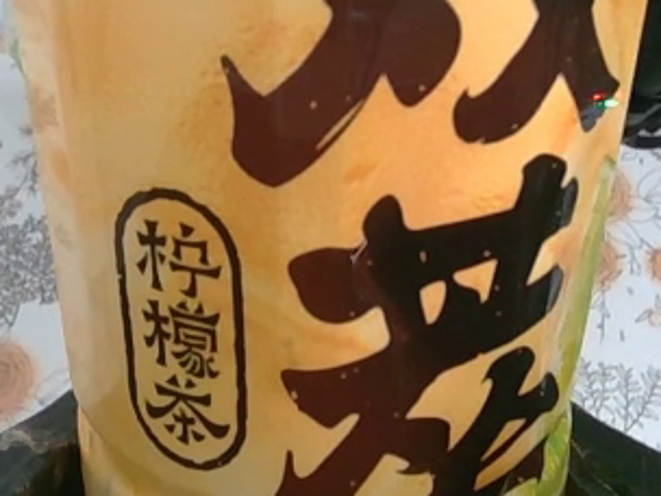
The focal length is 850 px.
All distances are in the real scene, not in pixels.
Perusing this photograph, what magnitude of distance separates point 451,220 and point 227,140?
1.8cm

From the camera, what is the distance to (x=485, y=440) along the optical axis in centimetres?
7.7

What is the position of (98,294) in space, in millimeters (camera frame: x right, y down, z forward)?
(-20, 4, 73)

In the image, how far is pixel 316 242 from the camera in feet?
0.209

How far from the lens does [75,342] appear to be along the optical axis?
3.15 inches

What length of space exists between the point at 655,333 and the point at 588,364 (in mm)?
39

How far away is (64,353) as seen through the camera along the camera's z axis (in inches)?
16.80

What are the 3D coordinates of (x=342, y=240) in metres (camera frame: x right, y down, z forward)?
(0.001, -0.001, 0.064)

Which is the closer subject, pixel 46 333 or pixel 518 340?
pixel 518 340

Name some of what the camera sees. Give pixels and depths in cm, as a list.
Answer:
- yellow printed label (346, 172): 6.2 cm

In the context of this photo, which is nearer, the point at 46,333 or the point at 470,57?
the point at 470,57

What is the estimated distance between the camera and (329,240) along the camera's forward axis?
0.209 feet

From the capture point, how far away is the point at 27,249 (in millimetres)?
452

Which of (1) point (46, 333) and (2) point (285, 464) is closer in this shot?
(2) point (285, 464)

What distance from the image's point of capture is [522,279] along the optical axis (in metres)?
0.072

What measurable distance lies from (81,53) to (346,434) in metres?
0.037

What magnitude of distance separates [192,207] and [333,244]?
0.011 metres

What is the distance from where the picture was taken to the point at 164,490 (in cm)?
7.8
